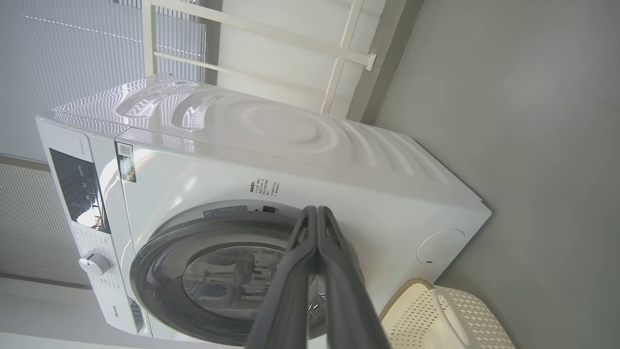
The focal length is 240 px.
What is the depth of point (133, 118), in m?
0.42
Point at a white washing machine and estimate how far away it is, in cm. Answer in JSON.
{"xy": [192, 164], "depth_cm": 36.0}
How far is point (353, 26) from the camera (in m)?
0.95
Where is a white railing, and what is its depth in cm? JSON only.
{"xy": [345, 55], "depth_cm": 99.9}
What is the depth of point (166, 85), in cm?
58.8
